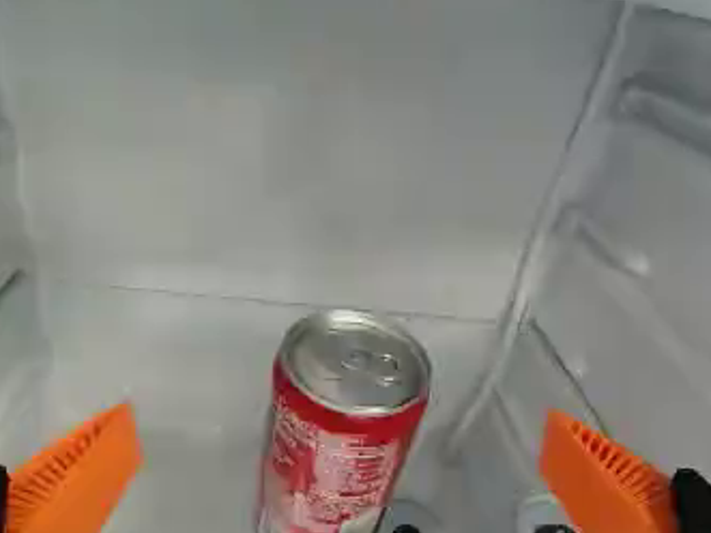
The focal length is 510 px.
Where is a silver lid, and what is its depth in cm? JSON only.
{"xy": [359, 364], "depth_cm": 18.5}
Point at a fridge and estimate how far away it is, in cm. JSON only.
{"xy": [54, 80], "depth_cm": 31.1}
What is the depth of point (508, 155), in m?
0.36
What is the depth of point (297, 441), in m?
0.18
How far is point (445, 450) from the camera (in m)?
0.47
